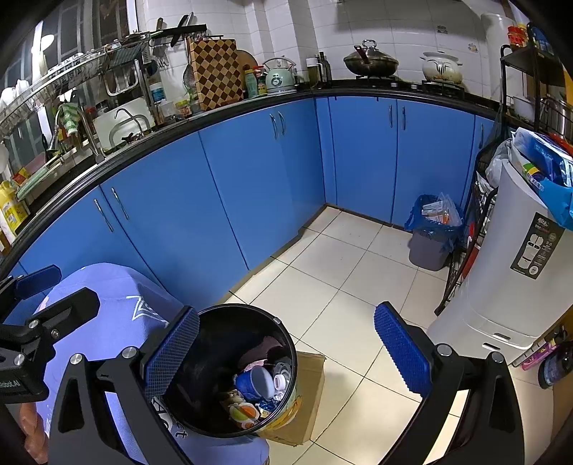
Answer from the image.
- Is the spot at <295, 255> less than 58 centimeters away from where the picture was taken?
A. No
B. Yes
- A
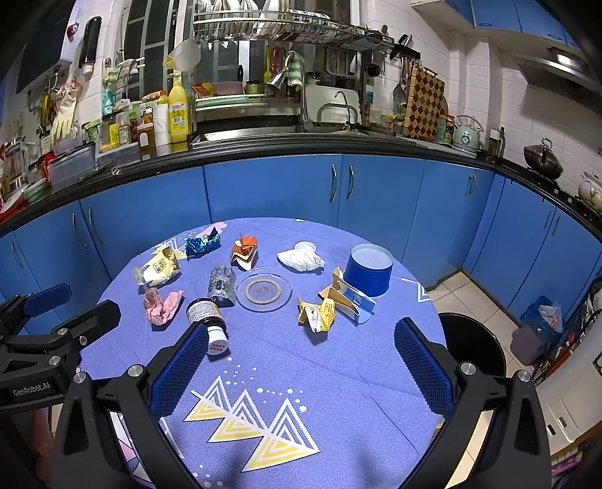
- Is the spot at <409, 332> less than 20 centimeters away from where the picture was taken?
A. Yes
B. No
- A
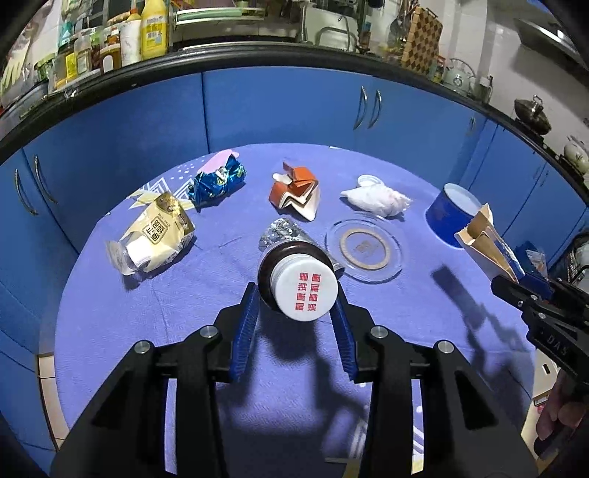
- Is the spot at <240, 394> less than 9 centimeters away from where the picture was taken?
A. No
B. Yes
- A
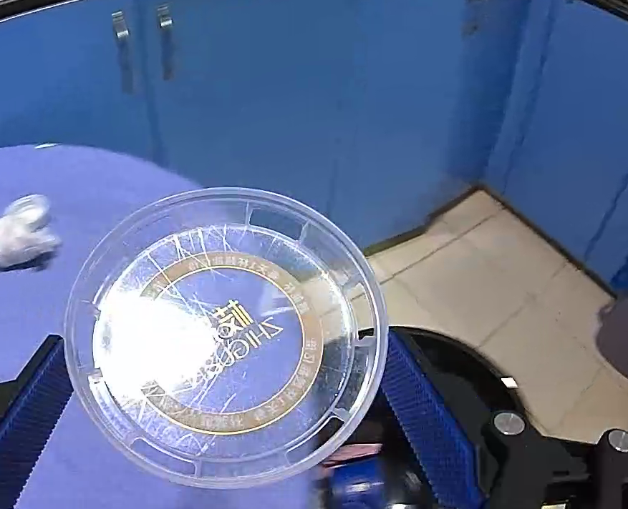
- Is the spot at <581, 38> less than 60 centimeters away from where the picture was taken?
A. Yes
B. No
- B
